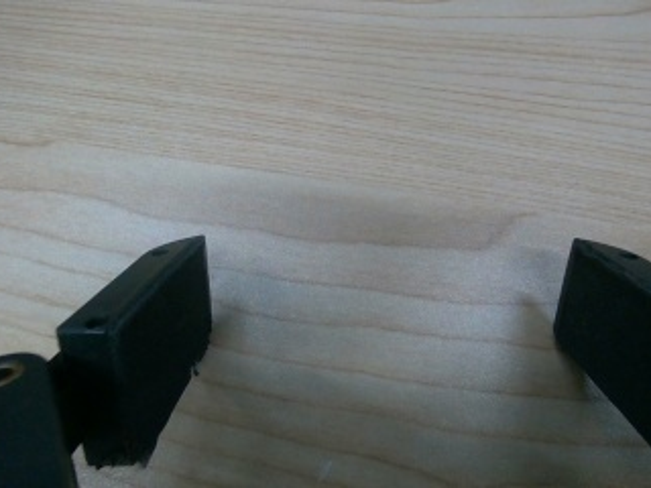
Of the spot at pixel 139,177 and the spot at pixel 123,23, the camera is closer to the spot at pixel 139,177.
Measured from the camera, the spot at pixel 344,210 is 4.6 in away.
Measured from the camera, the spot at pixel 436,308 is 4.0 in away.
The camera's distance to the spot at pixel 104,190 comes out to 4.8 in.
